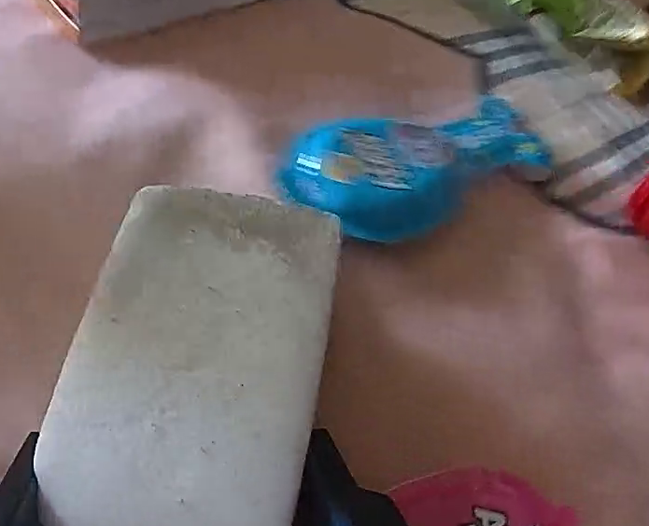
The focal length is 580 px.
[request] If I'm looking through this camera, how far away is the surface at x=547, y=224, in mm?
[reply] Approximately 184 millimeters.
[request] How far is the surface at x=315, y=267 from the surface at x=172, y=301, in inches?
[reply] Approximately 1.1 inches.
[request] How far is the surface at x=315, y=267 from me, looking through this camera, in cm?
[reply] Approximately 11.5 centimeters.
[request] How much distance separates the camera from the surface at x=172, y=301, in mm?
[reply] Approximately 107 millimeters.
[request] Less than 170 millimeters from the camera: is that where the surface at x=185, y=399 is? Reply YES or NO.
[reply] YES.
